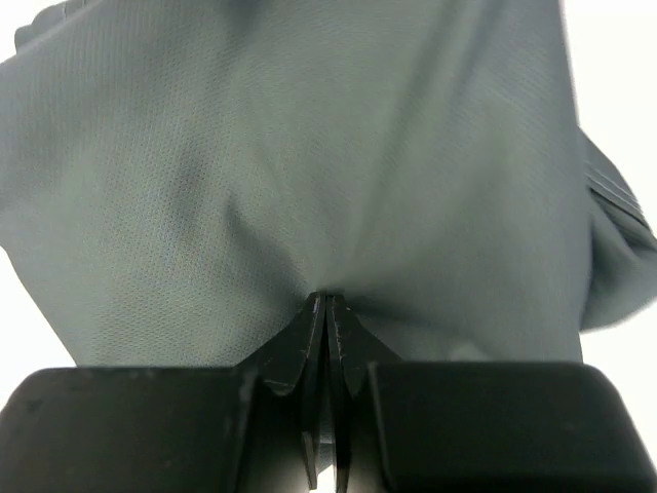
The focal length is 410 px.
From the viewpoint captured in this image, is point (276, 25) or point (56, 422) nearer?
point (56, 422)

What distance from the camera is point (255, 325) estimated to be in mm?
140

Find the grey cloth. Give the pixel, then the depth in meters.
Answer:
(309, 155), 0.128 meters

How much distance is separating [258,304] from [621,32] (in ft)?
0.477

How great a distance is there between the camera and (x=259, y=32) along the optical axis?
0.395 ft

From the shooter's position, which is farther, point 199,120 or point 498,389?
point 199,120

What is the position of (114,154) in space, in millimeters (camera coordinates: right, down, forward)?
(-66, -28, 126)

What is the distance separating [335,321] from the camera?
0.109 m

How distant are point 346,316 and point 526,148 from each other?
0.241 ft

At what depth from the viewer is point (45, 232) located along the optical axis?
0.135m

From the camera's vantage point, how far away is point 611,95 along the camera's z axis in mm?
131

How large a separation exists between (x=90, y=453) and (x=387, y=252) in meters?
0.112

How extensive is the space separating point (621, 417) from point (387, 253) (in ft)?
0.339

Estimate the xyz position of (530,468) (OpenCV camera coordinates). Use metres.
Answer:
(0.014, 0.016, 0.028)

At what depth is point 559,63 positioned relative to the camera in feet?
0.386

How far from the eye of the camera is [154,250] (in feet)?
0.429

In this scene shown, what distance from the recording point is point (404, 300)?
139mm

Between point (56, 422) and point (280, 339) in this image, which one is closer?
point (56, 422)
